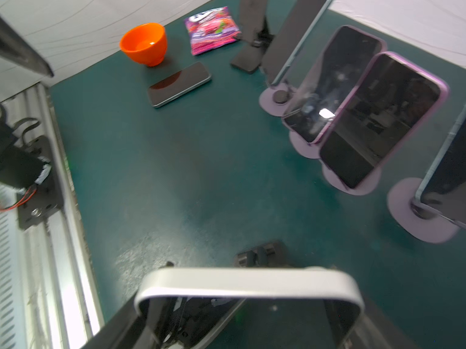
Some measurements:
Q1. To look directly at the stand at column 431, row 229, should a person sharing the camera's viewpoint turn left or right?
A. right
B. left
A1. A

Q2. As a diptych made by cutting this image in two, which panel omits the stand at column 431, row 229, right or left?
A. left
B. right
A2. A

